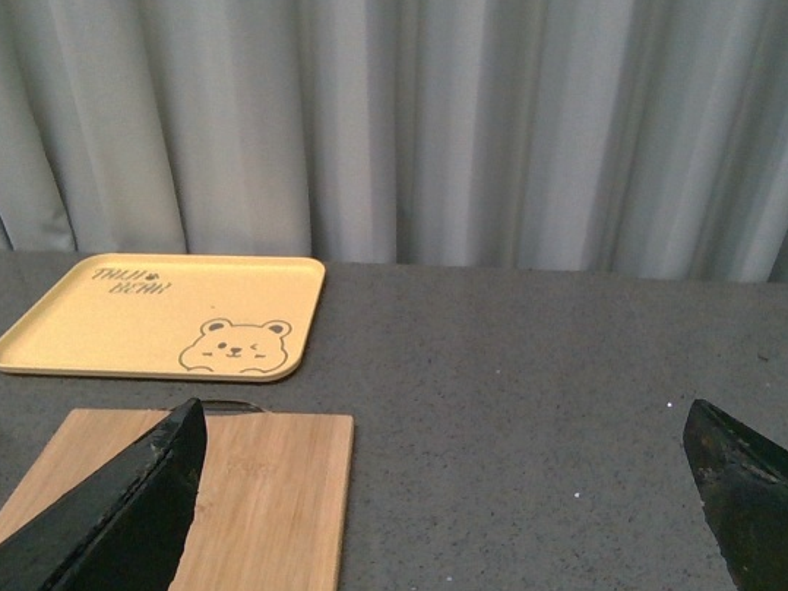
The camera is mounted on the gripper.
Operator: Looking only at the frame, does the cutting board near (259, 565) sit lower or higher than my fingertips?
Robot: The cutting board near (259, 565) is lower in the frame.
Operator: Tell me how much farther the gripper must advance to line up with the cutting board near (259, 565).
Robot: 5.8in ahead.
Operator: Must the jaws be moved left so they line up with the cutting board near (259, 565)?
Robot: yep
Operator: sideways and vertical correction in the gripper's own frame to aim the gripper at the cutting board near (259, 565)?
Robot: Shift 3.4in left and 10.3in down.
